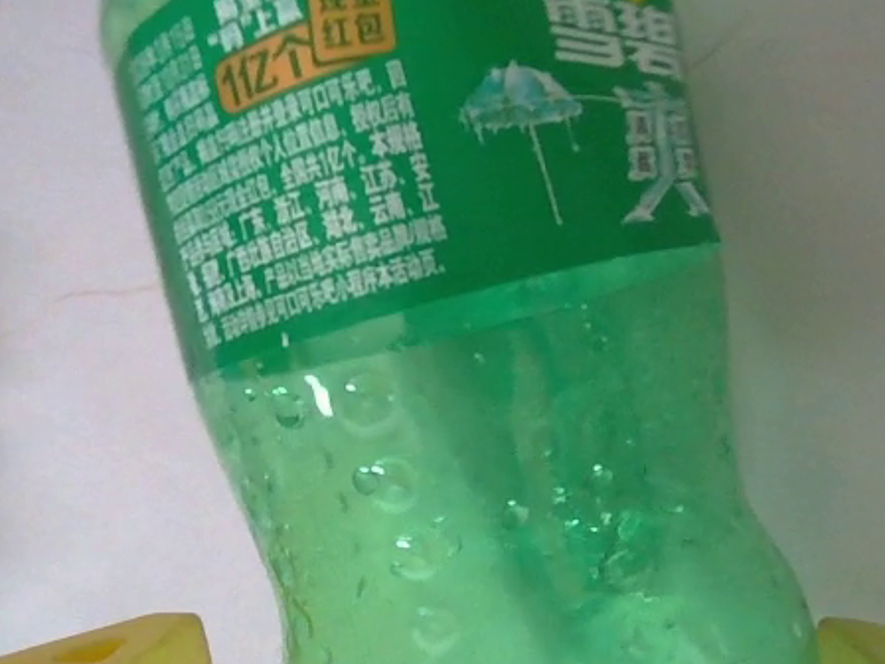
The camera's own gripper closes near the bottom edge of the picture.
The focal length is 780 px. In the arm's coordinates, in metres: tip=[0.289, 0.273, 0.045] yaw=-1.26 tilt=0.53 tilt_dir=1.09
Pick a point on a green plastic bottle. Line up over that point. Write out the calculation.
Green plastic bottle: at (502, 398)
Where the gripper would land: (509, 655)
Offset right in the image ~ 0.009 m
Offset up in the image ~ 0.035 m
Image right, in the arm's axes = (cos(yaw), sin(yaw)) = (cos(-1.26), sin(-1.26)) = (0.306, -0.952)
Image up, in the arm's axes = (-sin(yaw), cos(yaw)) = (0.952, 0.306)
Move = offset right * image right + offset up * image up = 0.009 * (0.306, -0.952) + 0.035 * (0.952, 0.306) = (0.036, 0.002) m
Goal = tip + move = (0.289, 0.273) + (0.036, 0.002) = (0.325, 0.275) m
Distance to move = sqrt(0.036**2 + 0.002**2) = 0.036 m
Lined up already (within 0.02 m)? 0.036 >= 0.02, so no
